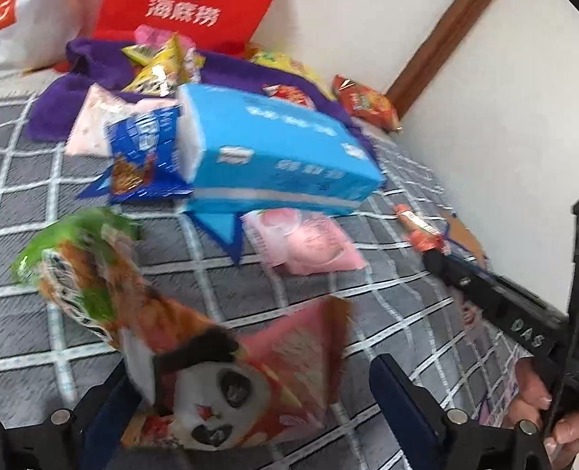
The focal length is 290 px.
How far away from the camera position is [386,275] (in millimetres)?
238

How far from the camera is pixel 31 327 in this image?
0.275ft

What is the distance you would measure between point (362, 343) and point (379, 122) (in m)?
0.585

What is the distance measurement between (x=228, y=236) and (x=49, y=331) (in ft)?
0.388

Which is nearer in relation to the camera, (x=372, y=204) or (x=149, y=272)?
(x=149, y=272)

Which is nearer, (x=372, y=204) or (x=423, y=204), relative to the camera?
(x=372, y=204)

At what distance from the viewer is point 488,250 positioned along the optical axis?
0.534 m

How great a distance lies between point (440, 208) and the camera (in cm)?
45.0

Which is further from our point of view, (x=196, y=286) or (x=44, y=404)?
(x=196, y=286)

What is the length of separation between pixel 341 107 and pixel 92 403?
0.412m

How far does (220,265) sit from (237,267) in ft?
0.033

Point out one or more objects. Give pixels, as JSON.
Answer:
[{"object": "long snack pack", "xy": [227, 372]}]

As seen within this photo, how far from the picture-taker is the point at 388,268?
0.245 metres

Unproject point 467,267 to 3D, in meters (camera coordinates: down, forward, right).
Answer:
(0.017, 0.161, 0.116)

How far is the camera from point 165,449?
0.083 metres

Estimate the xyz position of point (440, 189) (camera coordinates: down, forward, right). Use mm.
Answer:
(-107, 562, 327)

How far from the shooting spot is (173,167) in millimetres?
154

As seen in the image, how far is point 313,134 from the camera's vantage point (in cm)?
20.4
